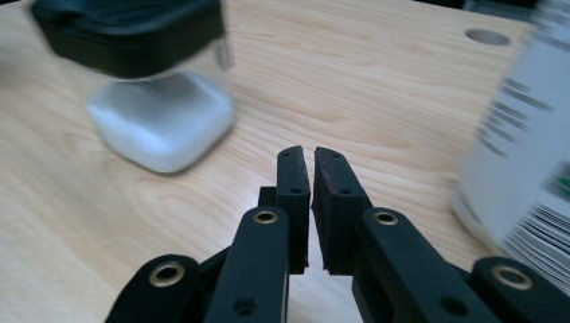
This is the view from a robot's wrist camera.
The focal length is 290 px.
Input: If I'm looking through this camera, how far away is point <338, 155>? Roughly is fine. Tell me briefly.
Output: Close to 99 mm.
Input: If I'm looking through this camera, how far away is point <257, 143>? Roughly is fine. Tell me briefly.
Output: Close to 199 mm.
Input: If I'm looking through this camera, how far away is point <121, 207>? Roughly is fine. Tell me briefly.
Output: Close to 159 mm.
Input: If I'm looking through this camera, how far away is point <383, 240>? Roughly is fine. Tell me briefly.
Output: Close to 63 mm.
